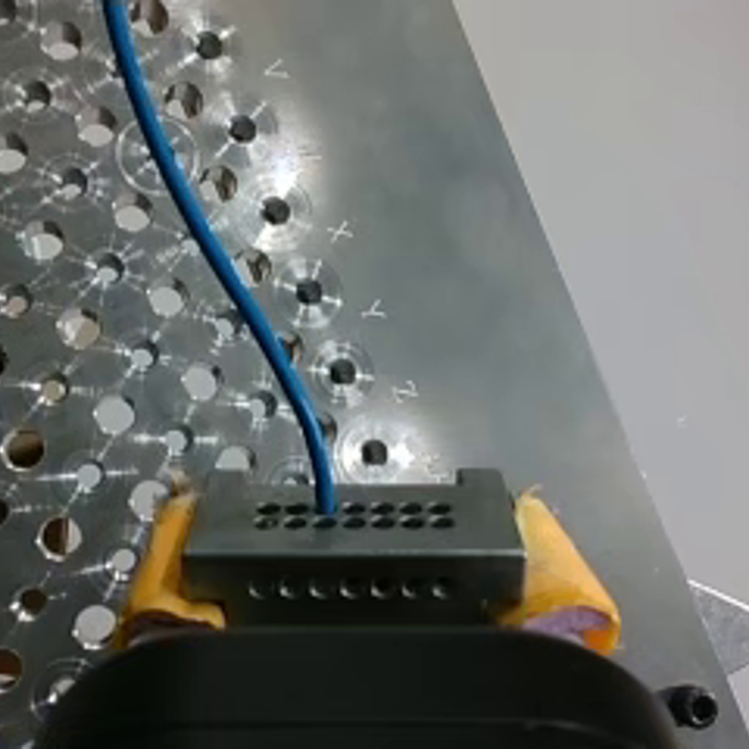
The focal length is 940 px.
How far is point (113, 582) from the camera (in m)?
0.198
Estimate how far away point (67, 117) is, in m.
0.205
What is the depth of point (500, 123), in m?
0.231
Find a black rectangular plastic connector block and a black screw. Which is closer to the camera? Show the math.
Black rectangular plastic connector block: pixel (413, 560), depth ≈ 10.6 cm
Black screw: pixel (694, 706), depth ≈ 22.7 cm
Comparison: 10.6 < 22.7
Closer: black rectangular plastic connector block
